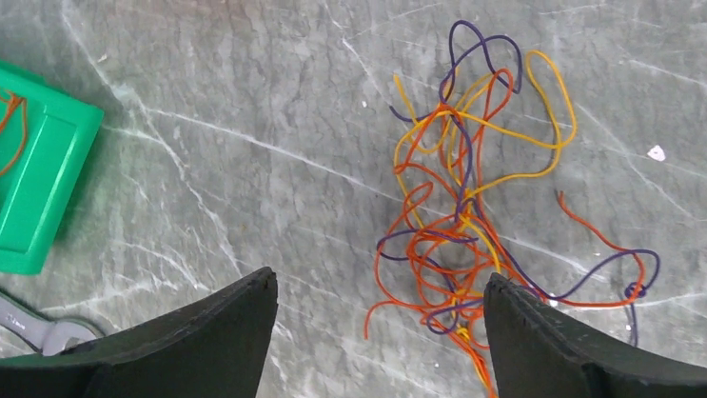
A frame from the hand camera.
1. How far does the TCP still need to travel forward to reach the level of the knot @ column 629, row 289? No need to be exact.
2 in
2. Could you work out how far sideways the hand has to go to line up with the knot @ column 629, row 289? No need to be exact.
6 in to the right
